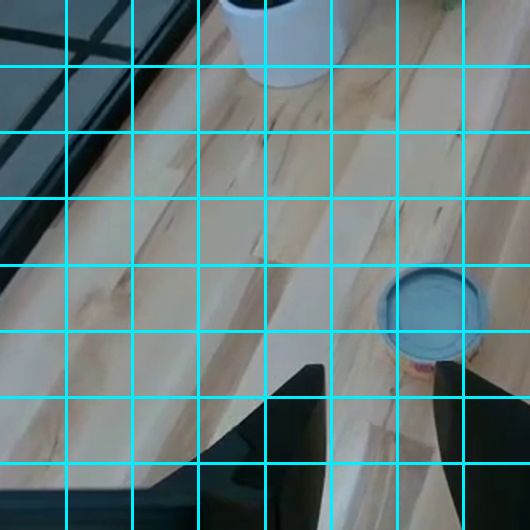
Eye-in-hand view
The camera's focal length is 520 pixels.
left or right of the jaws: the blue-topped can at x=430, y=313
right
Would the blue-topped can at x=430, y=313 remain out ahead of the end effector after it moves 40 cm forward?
nope
